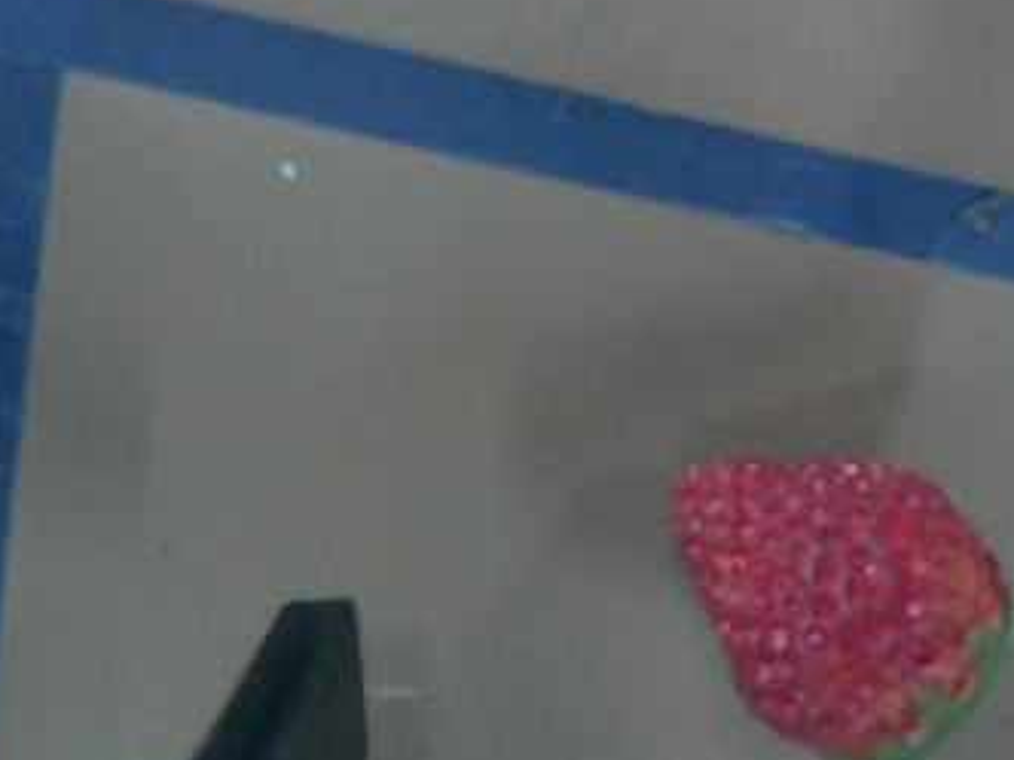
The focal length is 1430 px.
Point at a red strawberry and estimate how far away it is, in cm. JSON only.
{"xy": [862, 611], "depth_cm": 14.5}
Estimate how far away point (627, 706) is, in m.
0.174
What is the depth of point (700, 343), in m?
0.157
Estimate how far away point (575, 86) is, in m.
0.145
